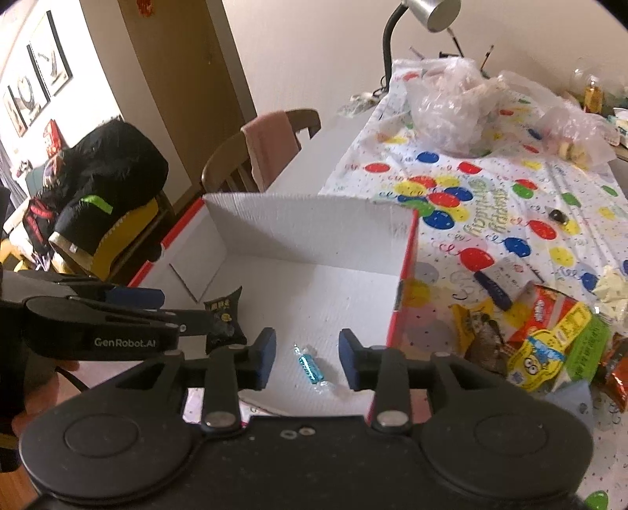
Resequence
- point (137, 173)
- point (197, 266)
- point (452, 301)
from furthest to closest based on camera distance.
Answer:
point (137, 173) > point (197, 266) > point (452, 301)

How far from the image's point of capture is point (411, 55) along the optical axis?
27.95 inches

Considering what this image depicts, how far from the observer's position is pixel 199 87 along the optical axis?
6.083 ft

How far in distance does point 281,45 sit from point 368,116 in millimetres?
510

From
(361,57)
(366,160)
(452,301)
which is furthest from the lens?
(361,57)

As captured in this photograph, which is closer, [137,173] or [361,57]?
[361,57]

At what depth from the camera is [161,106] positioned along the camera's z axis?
1594 millimetres

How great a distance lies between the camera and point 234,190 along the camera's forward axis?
2.359 ft

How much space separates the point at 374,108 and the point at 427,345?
692 mm

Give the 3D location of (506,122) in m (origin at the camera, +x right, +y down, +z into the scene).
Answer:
(0.492, -0.359, 0.536)

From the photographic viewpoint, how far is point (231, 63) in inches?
79.32

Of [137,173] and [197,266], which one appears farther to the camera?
[137,173]

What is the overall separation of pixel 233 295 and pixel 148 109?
184.8 centimetres

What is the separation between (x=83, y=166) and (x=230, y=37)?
5.272ft

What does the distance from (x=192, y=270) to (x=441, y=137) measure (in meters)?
0.480

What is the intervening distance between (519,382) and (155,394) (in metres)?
0.286

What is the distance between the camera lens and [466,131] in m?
0.435

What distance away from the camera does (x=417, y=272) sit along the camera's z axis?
0.329m

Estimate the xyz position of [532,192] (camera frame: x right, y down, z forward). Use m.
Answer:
(0.374, -0.125, 0.372)

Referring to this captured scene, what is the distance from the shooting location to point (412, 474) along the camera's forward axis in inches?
1.59

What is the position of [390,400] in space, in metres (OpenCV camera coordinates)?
(0.020, 0.032, 0.064)

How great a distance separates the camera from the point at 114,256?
1.410m

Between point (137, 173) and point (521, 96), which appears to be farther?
point (137, 173)
